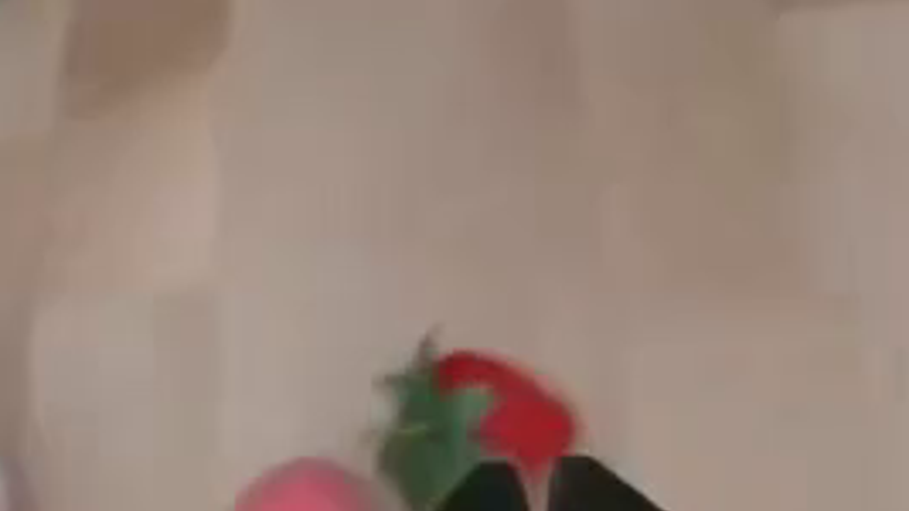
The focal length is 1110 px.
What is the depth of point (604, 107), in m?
0.270
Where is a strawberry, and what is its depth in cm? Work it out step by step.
Position in the image: (474, 407)
Edges: (400, 491), (518, 373)
Apparent size = √((518 − 400)² + (491 − 373)²) = 167 px
Real size ≈ 3.4 cm
Distance from the camera = focal length × real size / apparent size = 1110 × 3.4 / 167 = 22.6 cm
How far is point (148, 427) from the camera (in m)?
0.253
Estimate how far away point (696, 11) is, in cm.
27.8
